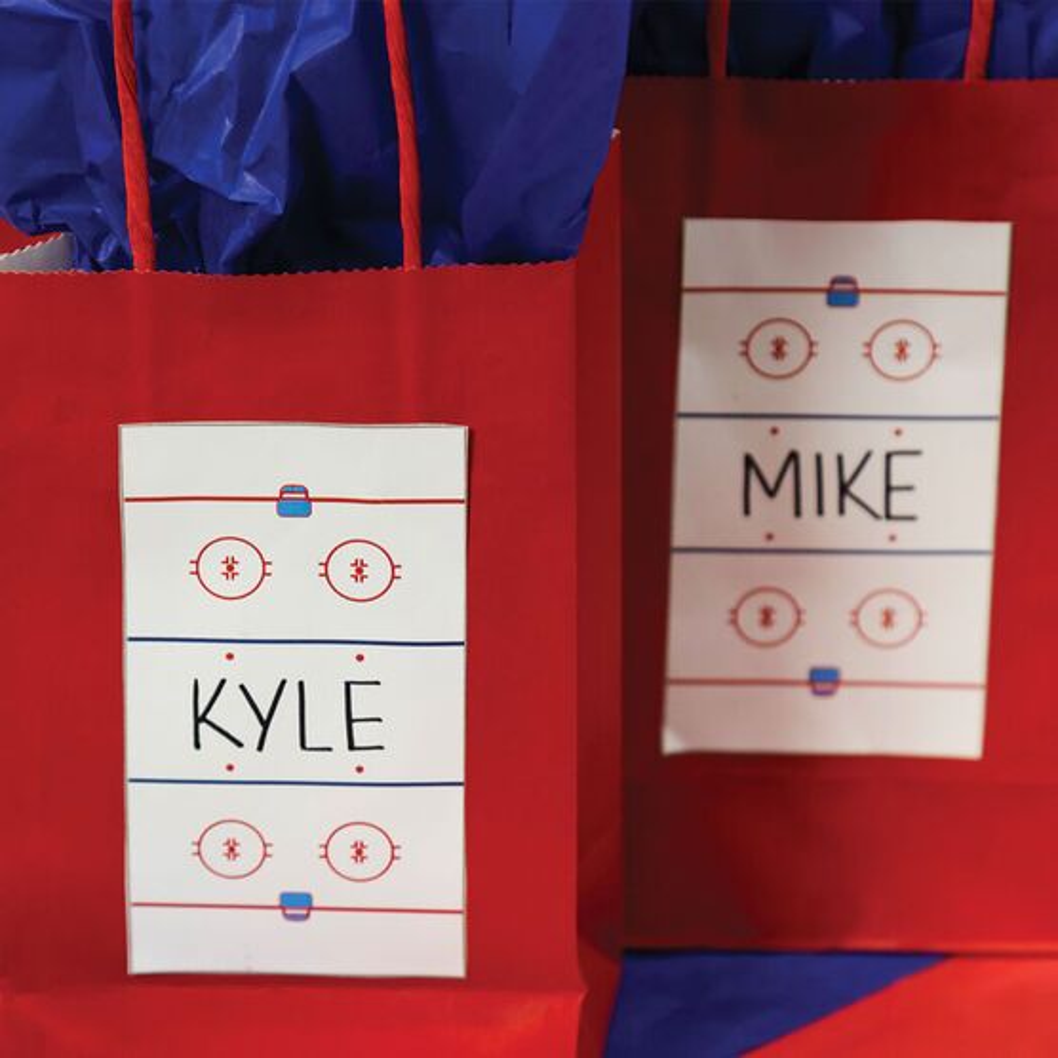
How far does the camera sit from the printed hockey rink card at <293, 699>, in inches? 34.2
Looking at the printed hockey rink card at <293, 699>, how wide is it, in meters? 0.110
